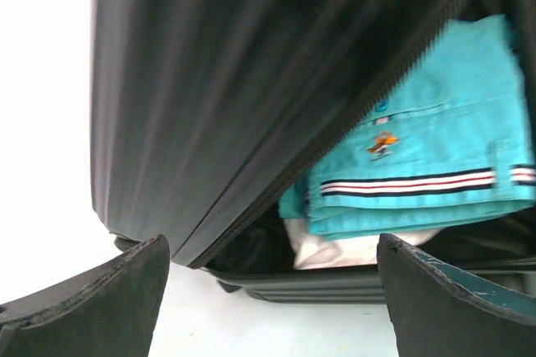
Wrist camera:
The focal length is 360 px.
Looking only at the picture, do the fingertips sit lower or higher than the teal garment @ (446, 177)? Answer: lower
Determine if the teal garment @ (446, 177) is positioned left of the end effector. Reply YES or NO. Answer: NO
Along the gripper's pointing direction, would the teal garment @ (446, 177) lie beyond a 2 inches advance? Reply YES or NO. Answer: YES
